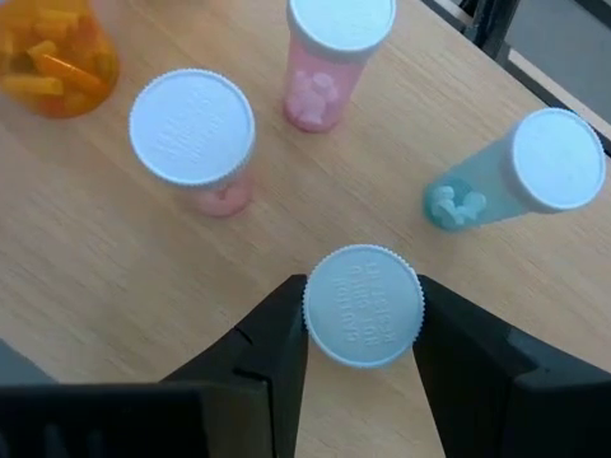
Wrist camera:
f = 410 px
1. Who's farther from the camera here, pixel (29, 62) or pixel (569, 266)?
Pixel (569, 266).
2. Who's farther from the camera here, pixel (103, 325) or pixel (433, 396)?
Pixel (103, 325).
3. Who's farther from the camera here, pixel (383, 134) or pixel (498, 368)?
Pixel (383, 134).
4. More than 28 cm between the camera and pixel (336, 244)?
No.
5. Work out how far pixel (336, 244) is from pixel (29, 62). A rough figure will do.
11 cm.
